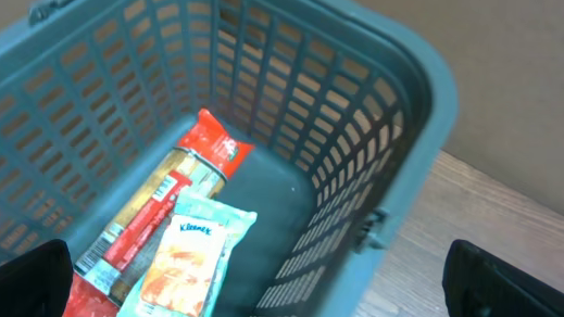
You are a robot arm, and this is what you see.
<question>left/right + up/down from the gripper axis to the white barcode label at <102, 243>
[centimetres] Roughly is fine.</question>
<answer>left 17 cm, down 21 cm</answer>
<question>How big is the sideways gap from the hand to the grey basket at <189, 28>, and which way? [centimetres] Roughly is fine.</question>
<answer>left 7 cm</answer>
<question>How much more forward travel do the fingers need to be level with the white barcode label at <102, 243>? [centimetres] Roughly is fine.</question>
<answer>roughly 23 cm</answer>
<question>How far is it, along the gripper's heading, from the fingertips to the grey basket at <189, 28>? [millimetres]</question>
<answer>roughly 329 mm</answer>
